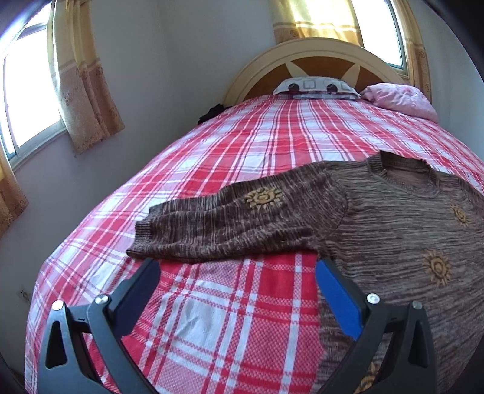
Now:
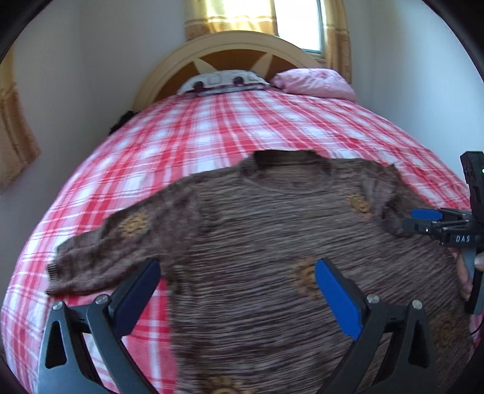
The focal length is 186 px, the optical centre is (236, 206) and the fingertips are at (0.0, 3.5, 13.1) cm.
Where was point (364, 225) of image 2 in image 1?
[464, 233]
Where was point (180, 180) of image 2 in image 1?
[311, 164]
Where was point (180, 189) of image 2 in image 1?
[314, 172]
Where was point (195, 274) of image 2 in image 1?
[345, 252]
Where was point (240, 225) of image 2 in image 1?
[378, 213]
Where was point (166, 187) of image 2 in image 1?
[297, 168]
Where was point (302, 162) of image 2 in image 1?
[413, 170]
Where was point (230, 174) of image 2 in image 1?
[359, 167]
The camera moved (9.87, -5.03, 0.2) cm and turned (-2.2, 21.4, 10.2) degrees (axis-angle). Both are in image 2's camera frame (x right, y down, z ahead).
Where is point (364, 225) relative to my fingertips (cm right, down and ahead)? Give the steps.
In image 1: (464, 233)
Lens distortion: too large to triangulate
Depth ≈ 21.8 cm
Right of the camera ≈ 18.3 cm
Down from the camera ≈ 2.8 cm
From the fingertips = (right, down, depth) - fingertips = (18.3, 2.8, 21.8) - (0.0, 3.5, 13.1) = (18.3, -0.7, 8.7) cm
Is that point where the fingertips would close? no
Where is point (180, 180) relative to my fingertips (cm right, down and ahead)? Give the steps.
In image 1: (311, 164)
Lens distortion: too large to triangulate
Depth ≈ 31.9 cm
Right of the camera ≈ -10.1 cm
Down from the camera ≈ -4.6 cm
From the fingertips = (right, down, depth) - fingertips = (-10.1, -4.6, 31.9) - (0.0, 3.5, 13.1) = (-10.1, -8.1, 18.8) cm
Is that point where the fingertips would close? no
